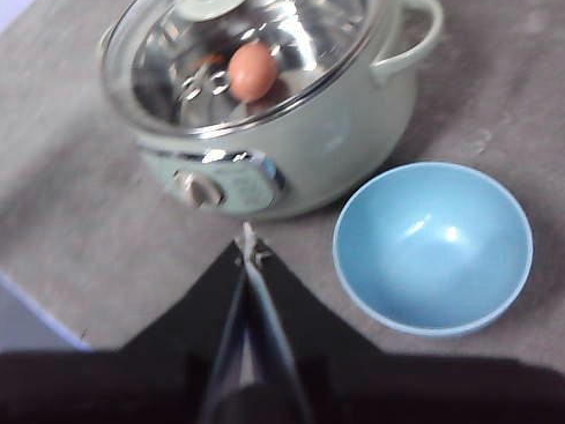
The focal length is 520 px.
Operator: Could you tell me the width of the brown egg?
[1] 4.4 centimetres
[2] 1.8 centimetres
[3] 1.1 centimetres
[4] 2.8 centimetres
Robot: 1
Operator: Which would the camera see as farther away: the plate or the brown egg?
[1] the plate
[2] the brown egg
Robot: 2
